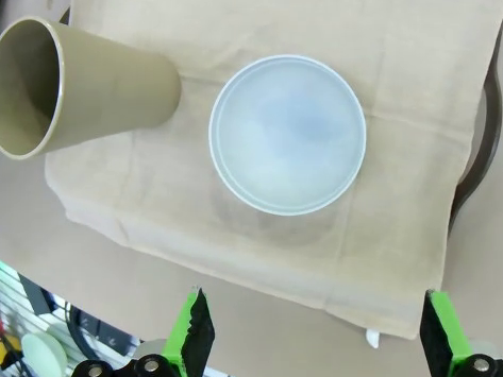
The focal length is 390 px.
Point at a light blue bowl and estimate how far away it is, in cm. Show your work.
Position in the image: (288, 119)
Endpoints: (287, 55), (287, 215)
Size in pixels = 215 - 55 = 160 px
Real size ~ 12.1 cm
Depth = focal length * real size / size in pixels = 390 * 12.1 / 160 = 29.5 cm
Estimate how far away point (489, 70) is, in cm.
26.8
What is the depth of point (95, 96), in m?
0.20
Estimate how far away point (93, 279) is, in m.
0.39
